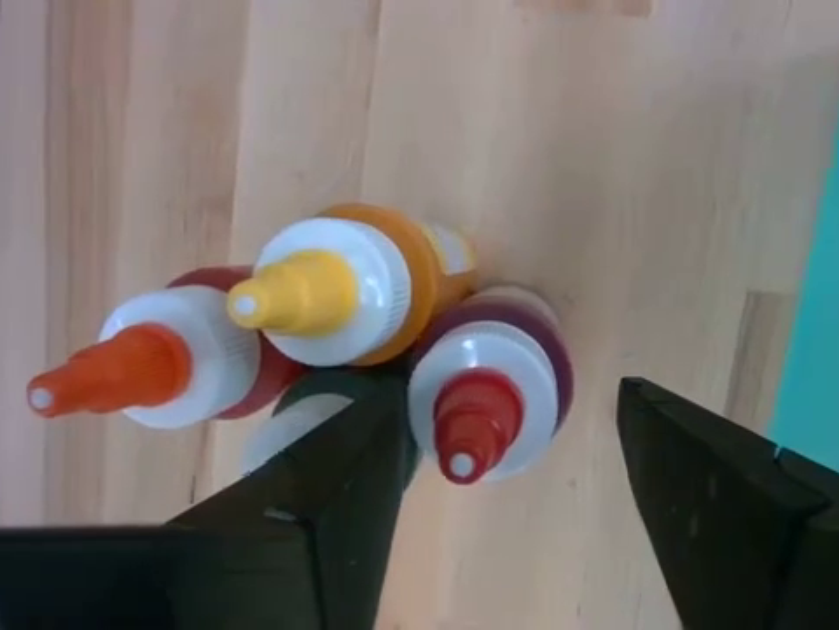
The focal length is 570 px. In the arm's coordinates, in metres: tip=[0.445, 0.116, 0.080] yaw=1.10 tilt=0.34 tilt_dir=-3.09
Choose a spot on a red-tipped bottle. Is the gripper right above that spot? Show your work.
Red-tipped bottle: at (483, 394)
Where the gripper would land: (525, 408)
Gap right in the image ≈ -0.005 m
Gap up in the image ≈ 0.006 m
Image right, in the arm's axes = (cos(yaw), sin(yaw)) = (cos(1.10), sin(1.10)) = (0.454, 0.891)
Image up, in the arm's axes = (-sin(yaw), cos(yaw)) = (-0.891, 0.454)
Move = gap right * image right + gap up * image up = -0.005 * (0.454, 0.891) + 0.006 * (-0.891, 0.454) = (-0.008, -0.002) m
Goal = tip + move = (0.445, 0.116) + (-0.008, -0.002) = (0.437, 0.114) m
Distance to move = sqrt((-0.008)^2 + (-0.002)^2) = 0.008 m
Lined up (within 0.02 m)? 0.008 < 0.02, so yes
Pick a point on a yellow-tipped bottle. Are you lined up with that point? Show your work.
Yellow-tipped bottle: at (353, 287)
Where the gripper would land: (525, 408)
Gap right in the image ≈ -0.029 m
Gap up in the image ≈ 0.023 m
Image right, in the arm's axes = (cos(yaw), sin(yaw)) = (cos(1.10), sin(1.10)) = (0.454, 0.891)
Image up, in the arm's axes = (-sin(yaw), cos(yaw)) = (-0.891, 0.454)
Move = gap right * image right + gap up * image up = -0.029 * (0.454, 0.891) + 0.023 * (-0.891, 0.454) = (-0.034, -0.015) m
Goal = tip + move = (0.445, 0.116) + (-0.034, -0.015) = (0.411, 0.101) m
Distance to move = sqrt((-0.034)^2 + (-0.015)^2) = 0.037 m
Lined up (within 0.02 m)? 0.037 >= 0.02, so no
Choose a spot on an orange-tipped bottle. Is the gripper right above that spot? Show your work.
Orange-tipped bottle: at (161, 371)
Where the gripper would land: (525, 408)
Gap right in the image ≈ -0.063 m
Gap up in the image ≈ 0.008 m
Image right, in the arm's axes = (cos(yaw), sin(yaw)) = (cos(1.10), sin(1.10)) = (0.454, 0.891)
Image up, in the arm's axes = (-sin(yaw), cos(yaw)) = (-0.891, 0.454)
Move = gap right * image right + gap up * image up = -0.063 * (0.454, 0.891) + 0.008 * (-0.891, 0.454) = (-0.036, -0.053) m
Goal = tip + move = (0.445, 0.116) + (-0.036, -0.053) = (0.409, 0.063) m
Distance to move = sqrt((-0.036)^2 + (-0.053)^2) = 0.064 m
Lined up (within 0.02 m)? 0.064 >= 0.02, so no
